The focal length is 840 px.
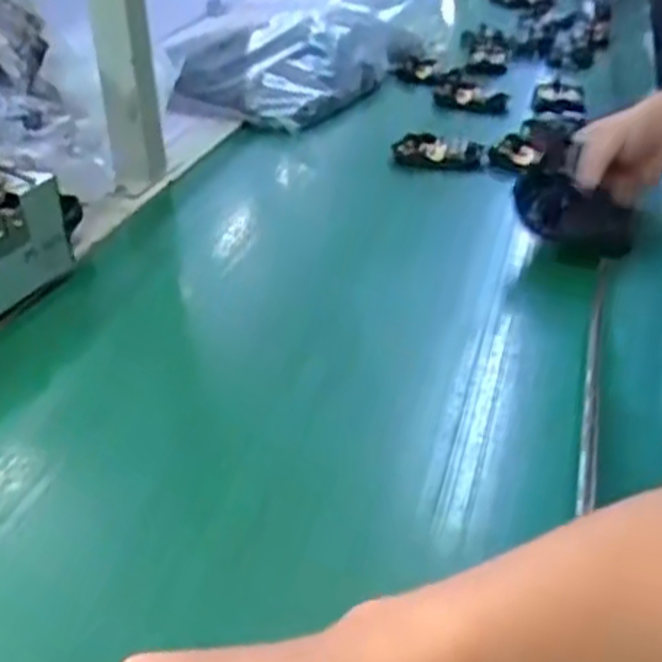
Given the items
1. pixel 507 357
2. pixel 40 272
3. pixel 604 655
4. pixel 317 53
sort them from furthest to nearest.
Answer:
pixel 317 53 > pixel 40 272 > pixel 507 357 > pixel 604 655

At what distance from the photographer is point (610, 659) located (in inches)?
12.27

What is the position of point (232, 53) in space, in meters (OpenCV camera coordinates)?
(-0.128, -0.357, 1.086)

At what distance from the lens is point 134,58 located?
768 millimetres

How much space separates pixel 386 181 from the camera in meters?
0.87

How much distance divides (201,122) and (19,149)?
0.854 ft

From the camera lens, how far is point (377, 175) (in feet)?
2.86

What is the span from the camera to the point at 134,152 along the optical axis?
2.659ft

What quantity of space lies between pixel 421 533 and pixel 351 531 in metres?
0.08

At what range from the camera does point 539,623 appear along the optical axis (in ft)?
1.00

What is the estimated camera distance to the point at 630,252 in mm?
668

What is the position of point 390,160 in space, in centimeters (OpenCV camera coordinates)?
(6.1, -17.5, 87.0)

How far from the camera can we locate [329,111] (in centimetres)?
98.9

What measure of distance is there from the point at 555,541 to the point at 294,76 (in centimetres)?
79.2

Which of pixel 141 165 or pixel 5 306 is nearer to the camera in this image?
pixel 5 306

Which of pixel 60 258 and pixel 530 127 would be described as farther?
pixel 530 127

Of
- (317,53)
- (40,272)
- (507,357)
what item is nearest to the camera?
(507,357)

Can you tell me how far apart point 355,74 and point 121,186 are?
38.1 cm

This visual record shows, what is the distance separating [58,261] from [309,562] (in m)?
0.50

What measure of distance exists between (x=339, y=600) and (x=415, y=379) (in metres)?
0.29

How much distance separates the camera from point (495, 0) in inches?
65.27

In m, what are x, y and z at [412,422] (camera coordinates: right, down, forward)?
(0.092, 0.103, 0.943)
